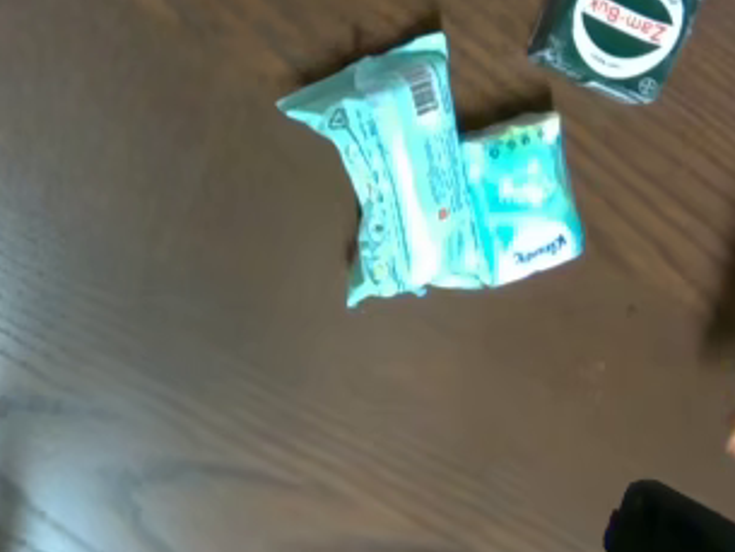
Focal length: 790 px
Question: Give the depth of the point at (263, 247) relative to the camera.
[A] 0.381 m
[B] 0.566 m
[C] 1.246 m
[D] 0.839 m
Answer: A

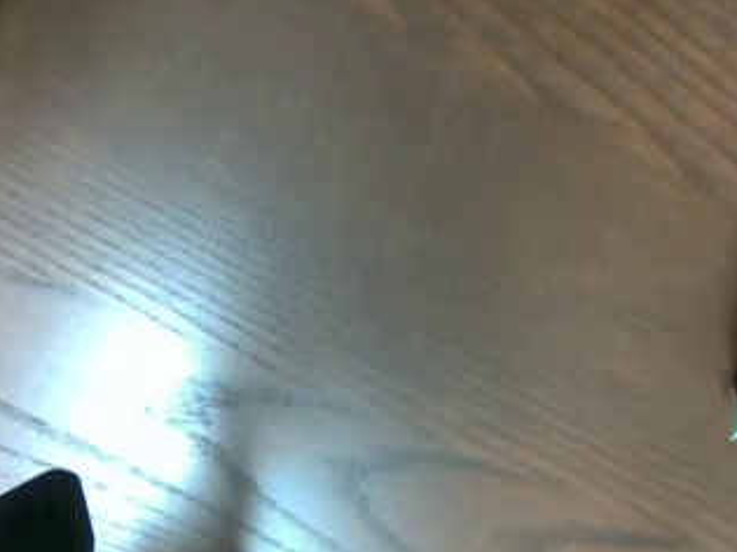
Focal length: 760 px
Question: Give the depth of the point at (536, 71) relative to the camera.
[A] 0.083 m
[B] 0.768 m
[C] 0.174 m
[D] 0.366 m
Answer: D

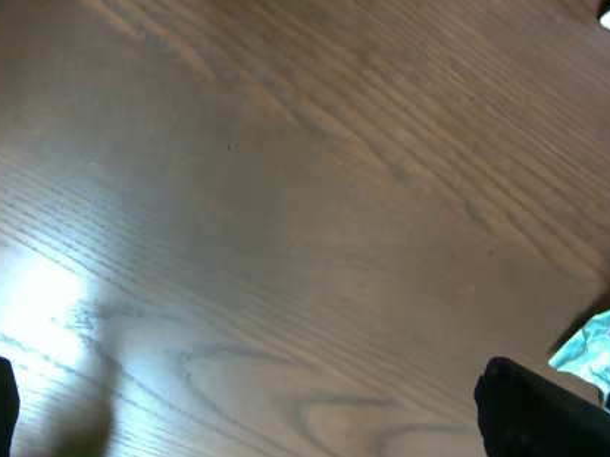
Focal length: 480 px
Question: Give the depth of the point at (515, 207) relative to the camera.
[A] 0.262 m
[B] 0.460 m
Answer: B

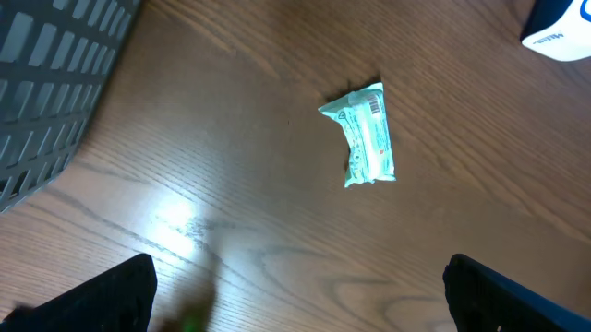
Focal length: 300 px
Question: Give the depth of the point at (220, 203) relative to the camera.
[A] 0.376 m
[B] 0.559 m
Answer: A

